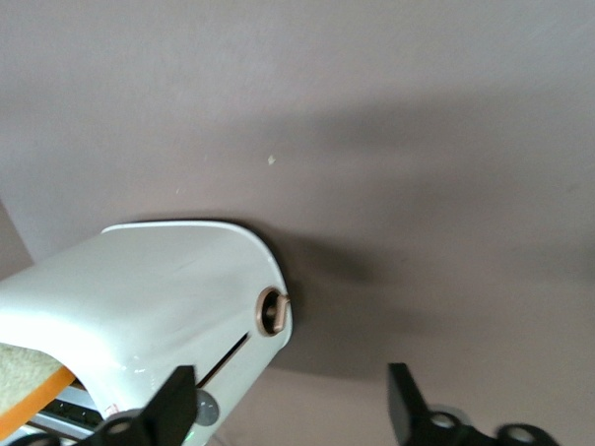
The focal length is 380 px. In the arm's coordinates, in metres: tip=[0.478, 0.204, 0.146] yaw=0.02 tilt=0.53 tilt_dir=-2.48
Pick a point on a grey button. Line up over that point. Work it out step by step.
Grey button: pixel (205, 407)
Going straight down, the gripper lands at: (393, 228)
Gap right in the image ≈ -0.065 m
Gap up in the image ≈ -0.062 m
Image right, in the arm's axes = (cos(yaw), sin(yaw)) = (cos(0.02), sin(0.02)) = (1.000, 0.020)
Image up, in the arm's axes = (-sin(yaw), cos(yaw)) = (-0.020, 1.000)
Move = gap right × image right + gap up × image up = -0.065 × (1.000, 0.020) + (-0.062) × (-0.020, 1.000) = (-0.064, -0.063) m
New position = tip + move = (0.478, 0.204) + (-0.064, -0.063) = (0.414, 0.141) m
Distance to move = √((-0.064)² + (-0.063)²) = 0.090 m
Lined up before the move (within 0.02 m)? 0.090 ≥ 0.02, so no
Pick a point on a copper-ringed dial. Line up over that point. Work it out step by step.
Copper-ringed dial: pixel (271, 313)
Going straight down, the gripper lands at: (393, 228)
Gap right in the image ≈ -0.082 m
Gap up in the image ≈ -0.067 m
Image right, in the arm's axes = (cos(yaw), sin(yaw)) = (cos(0.02), sin(0.02)) = (1.000, 0.020)
Image up, in the arm's axes = (-sin(yaw), cos(yaw)) = (-0.020, 1.000)
Move = gap right × image right + gap up × image up = -0.082 × (1.000, 0.020) + (-0.067) × (-0.020, 1.000) = (-0.081, -0.069) m
New position = tip + move = (0.478, 0.204) + (-0.081, -0.069) = (0.397, 0.135) m
Distance to move = √((-0.081)² + (-0.069)²) = 0.106 m
Lined up before the move (within 0.02 m)? 0.106 ≥ 0.02, so no
